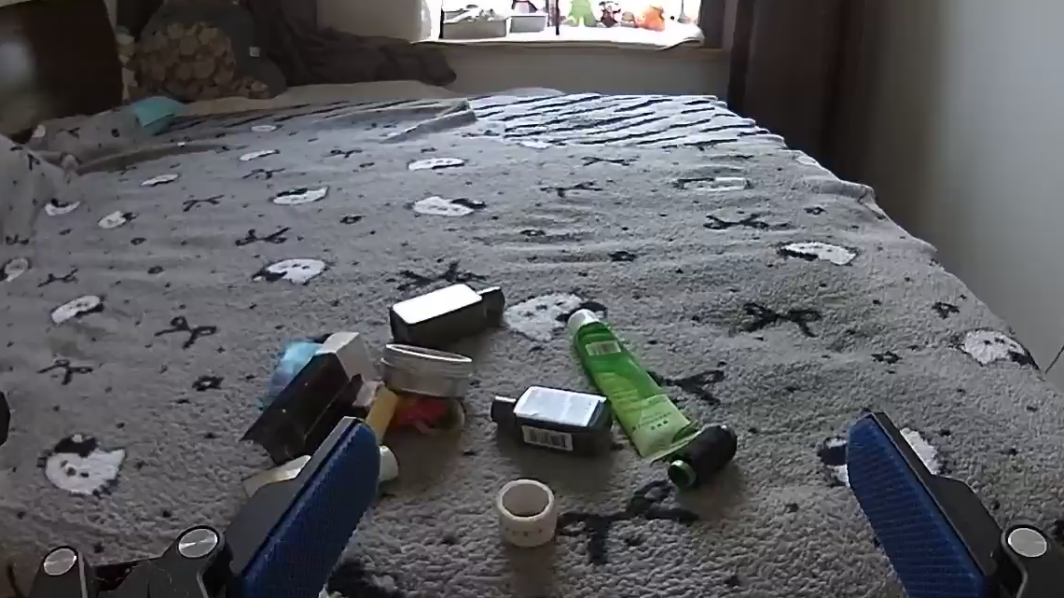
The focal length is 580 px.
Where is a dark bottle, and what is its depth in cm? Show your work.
Location: (558, 419)
Edge pixels: (548, 451), (557, 388)
Size in the image = sqrt((557 - 548)**2 + (451 - 388)**2) = 64 px
Physical size ~ 4.4 cm
Distance from the camera = focal length * physical size / size in the image = 580 * 4.4 / 64 = 39.9 cm
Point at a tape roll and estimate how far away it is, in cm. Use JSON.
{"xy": [526, 513], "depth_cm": 31.6}
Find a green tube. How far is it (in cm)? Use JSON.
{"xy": [624, 387], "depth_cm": 42.9}
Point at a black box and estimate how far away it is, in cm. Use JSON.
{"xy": [445, 315], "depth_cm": 47.8}
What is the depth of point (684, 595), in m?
0.28
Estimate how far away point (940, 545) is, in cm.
7.1
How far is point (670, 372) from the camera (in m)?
0.46
